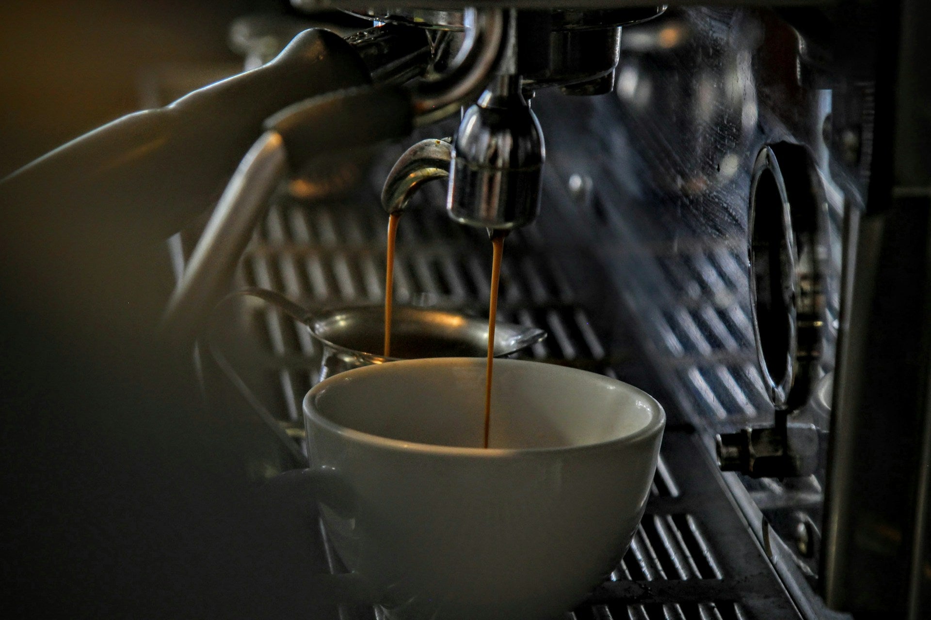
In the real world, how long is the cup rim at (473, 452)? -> 9cm.
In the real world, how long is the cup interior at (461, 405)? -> 10cm.
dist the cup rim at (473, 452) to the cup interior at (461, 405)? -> 7cm.
